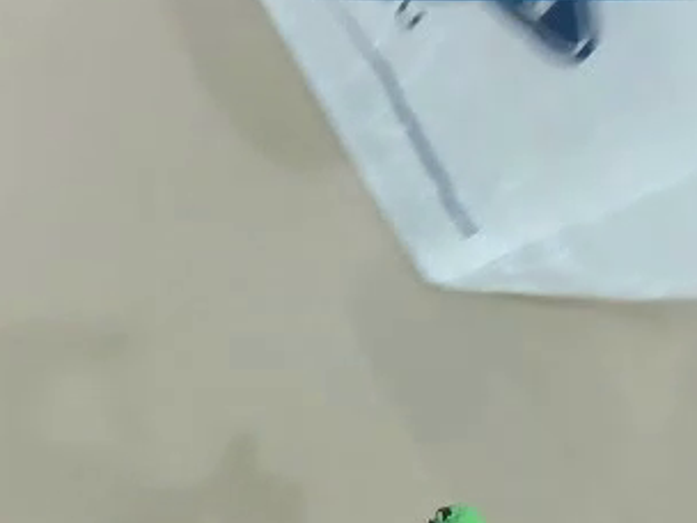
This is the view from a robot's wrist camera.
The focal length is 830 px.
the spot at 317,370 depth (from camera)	318 millimeters
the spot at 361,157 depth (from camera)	325 millimeters
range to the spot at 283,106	321 millimeters
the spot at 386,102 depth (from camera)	322 millimeters
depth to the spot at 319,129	324 millimeters
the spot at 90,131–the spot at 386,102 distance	116 millimeters
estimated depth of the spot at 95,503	297 millimeters
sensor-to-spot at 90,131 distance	306 millimeters
